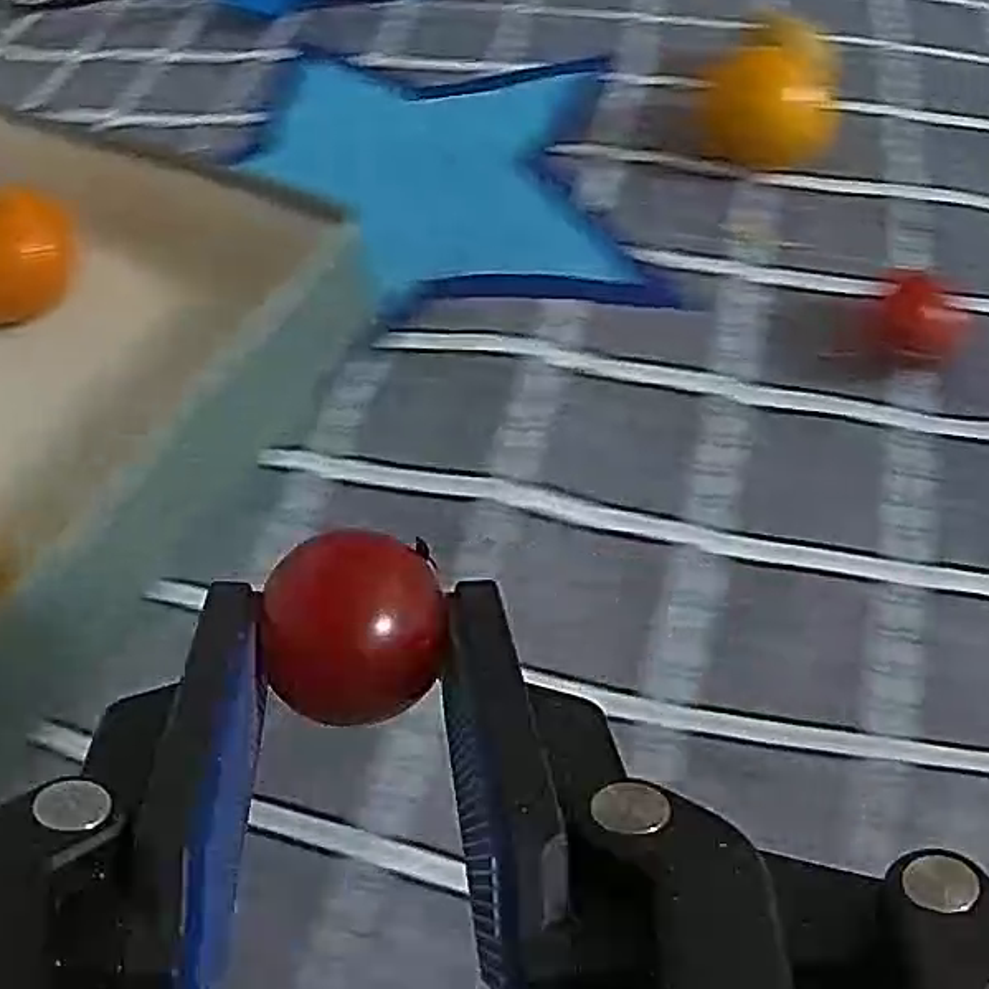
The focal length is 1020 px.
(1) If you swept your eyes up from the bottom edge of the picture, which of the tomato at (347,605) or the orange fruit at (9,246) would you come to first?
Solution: the tomato
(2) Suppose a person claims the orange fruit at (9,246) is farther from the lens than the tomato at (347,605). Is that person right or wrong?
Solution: right
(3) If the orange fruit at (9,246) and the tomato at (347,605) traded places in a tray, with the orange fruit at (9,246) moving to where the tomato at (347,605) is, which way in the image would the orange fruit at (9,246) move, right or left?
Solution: right
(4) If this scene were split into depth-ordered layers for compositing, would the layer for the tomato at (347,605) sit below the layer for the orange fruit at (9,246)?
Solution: no
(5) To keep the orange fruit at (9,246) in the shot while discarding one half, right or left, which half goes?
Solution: right
